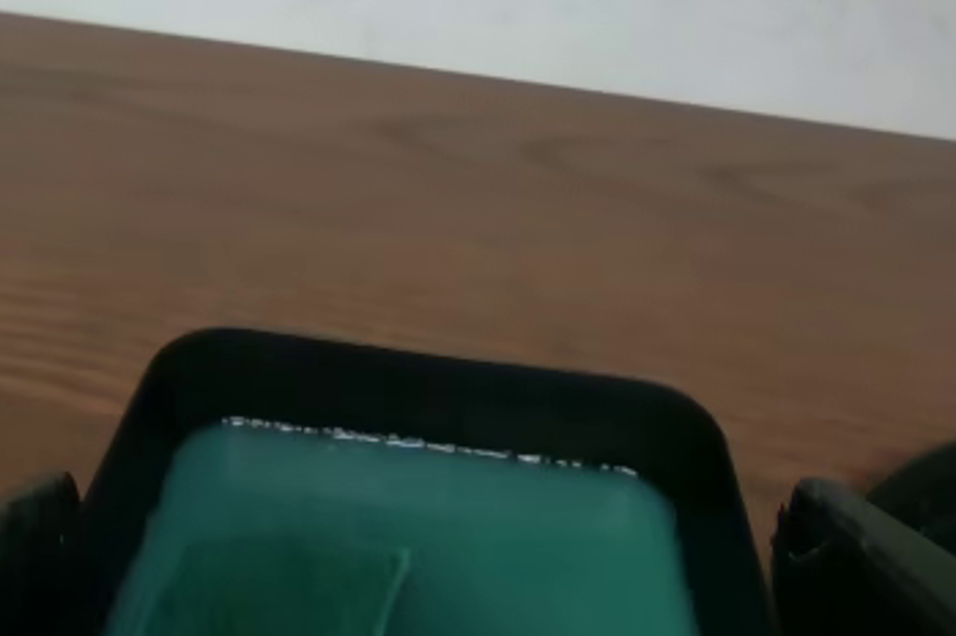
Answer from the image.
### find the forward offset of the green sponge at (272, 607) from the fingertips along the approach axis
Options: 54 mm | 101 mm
101 mm

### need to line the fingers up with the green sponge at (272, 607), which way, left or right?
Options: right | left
left

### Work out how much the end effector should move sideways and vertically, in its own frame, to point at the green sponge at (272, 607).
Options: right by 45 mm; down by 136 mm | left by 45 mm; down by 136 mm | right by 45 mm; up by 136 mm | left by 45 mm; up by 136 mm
left by 45 mm; down by 136 mm

